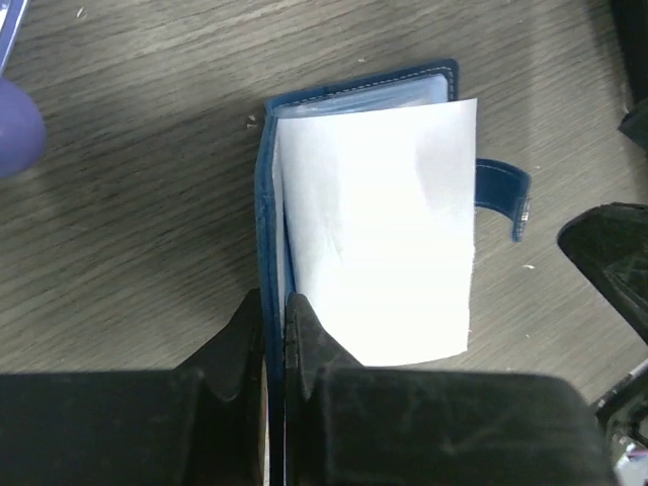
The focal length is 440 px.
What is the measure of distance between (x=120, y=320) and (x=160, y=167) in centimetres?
5.2

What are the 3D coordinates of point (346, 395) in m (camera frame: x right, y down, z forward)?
(0.002, 0.013, 0.037)

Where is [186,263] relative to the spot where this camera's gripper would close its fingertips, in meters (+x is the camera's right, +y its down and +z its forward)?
(-0.028, -0.012, -0.006)

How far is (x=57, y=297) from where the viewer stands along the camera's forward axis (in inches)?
4.87

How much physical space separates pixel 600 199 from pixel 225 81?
23.3 centimetres

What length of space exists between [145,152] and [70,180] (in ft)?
0.072

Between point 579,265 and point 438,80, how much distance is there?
86mm

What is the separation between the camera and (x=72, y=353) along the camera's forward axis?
132 millimetres

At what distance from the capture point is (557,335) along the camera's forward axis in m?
0.297

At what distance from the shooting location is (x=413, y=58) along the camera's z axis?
6.40 inches

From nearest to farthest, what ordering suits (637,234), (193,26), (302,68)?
(637,234)
(193,26)
(302,68)

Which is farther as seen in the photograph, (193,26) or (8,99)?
(193,26)

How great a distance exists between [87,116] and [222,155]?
0.132 ft

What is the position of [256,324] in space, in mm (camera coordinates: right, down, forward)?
(-17, 20, 108)

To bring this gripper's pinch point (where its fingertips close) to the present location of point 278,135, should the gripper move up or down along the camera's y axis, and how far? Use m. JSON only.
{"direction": "up", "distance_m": 0.051}

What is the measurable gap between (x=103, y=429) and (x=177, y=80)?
113 millimetres

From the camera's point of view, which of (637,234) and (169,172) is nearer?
(637,234)

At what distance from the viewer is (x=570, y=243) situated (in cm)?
10.5

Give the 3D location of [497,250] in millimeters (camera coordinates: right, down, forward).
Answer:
(88, 4, 231)

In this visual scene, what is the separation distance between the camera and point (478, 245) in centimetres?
22.2

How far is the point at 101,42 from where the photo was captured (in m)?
0.108

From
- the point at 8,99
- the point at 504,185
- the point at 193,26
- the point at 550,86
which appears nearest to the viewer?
the point at 8,99

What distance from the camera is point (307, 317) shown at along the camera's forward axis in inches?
4.44

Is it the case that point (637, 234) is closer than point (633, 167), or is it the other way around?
point (637, 234)

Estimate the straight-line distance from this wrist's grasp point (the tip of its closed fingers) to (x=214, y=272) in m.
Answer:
0.022

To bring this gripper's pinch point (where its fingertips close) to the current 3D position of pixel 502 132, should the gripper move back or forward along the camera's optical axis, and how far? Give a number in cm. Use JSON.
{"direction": "forward", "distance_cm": 5.3}

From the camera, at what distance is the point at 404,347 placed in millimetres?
163
